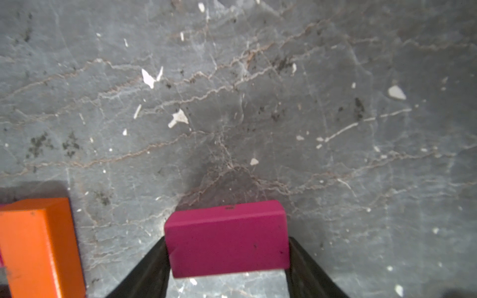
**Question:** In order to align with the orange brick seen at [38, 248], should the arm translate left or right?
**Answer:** left

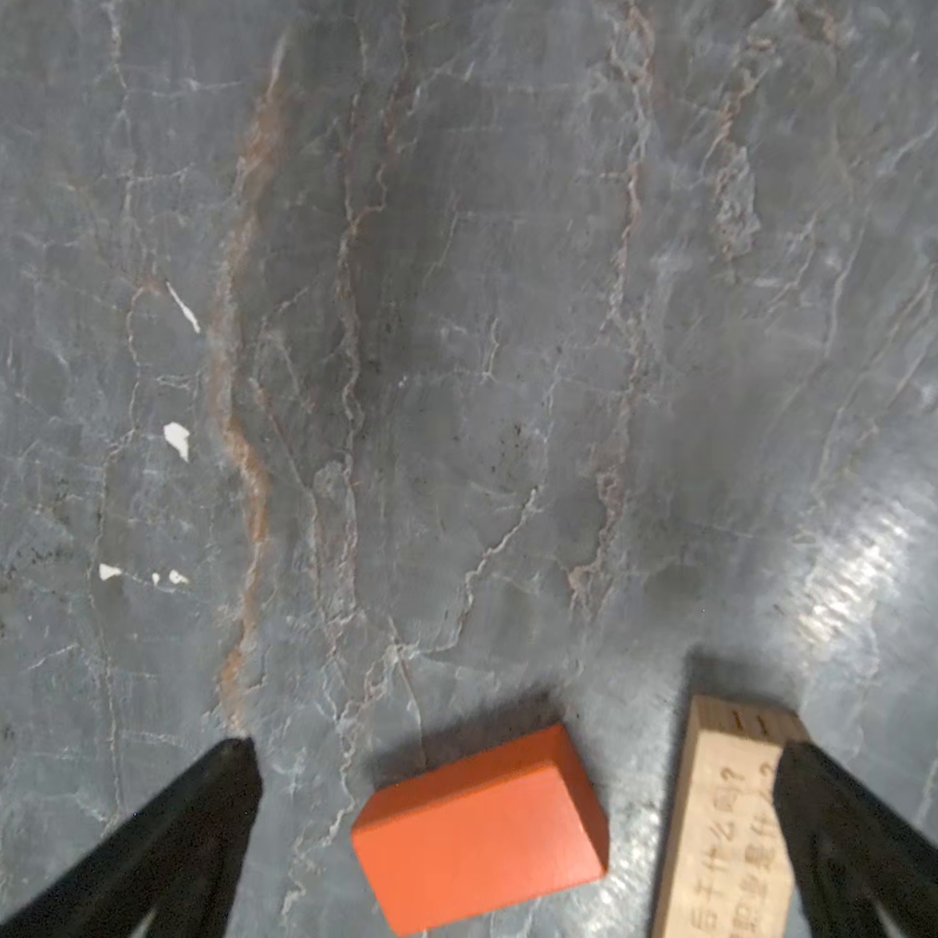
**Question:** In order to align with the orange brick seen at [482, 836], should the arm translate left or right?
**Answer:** left

